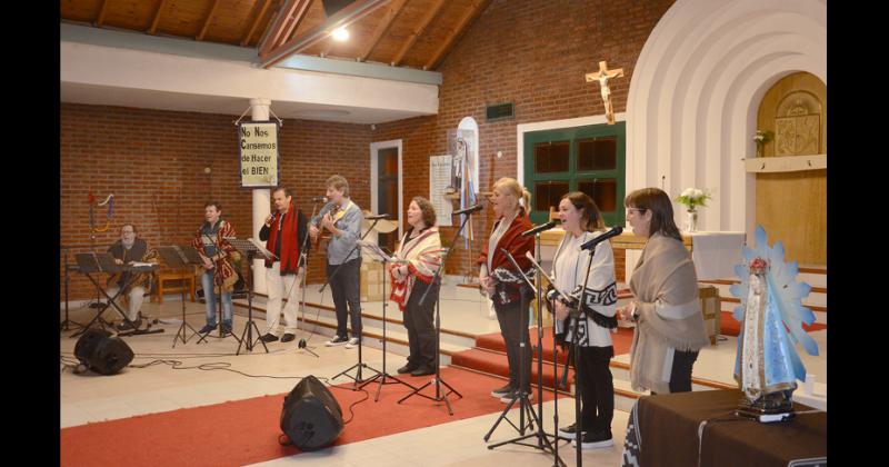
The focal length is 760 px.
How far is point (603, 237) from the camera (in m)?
3.422
